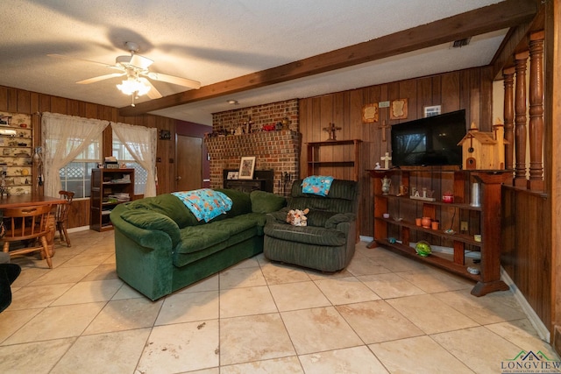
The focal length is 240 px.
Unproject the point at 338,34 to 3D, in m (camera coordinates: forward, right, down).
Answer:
(2.34, 0.56, -1.47)

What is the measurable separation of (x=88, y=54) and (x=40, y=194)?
8.69ft

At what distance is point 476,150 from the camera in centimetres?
234

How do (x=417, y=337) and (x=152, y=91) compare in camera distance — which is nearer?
(x=417, y=337)

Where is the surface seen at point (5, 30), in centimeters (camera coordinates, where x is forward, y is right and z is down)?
(223, -253, -144)

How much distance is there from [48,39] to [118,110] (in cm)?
273

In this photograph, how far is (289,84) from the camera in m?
3.71

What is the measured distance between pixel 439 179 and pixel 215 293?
3180 millimetres

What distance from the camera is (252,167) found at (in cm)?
474

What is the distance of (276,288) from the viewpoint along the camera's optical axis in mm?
2316

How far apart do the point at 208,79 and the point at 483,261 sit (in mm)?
3842

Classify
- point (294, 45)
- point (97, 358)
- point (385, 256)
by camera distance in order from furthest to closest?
point (385, 256) > point (294, 45) > point (97, 358)

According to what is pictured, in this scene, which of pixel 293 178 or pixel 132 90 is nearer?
pixel 132 90

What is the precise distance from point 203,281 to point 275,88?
2.98 m

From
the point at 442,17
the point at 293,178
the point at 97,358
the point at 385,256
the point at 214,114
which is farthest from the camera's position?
the point at 214,114

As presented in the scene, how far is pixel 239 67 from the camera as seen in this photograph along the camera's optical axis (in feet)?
10.1

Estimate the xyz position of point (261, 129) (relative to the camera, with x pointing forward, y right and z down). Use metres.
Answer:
(4.73, -0.37, -1.13)

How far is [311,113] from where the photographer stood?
4.35m

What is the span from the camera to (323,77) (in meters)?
3.46

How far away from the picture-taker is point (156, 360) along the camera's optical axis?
143cm

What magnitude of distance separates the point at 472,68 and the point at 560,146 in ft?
7.08

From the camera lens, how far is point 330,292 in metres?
2.25

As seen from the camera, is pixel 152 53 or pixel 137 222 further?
pixel 152 53
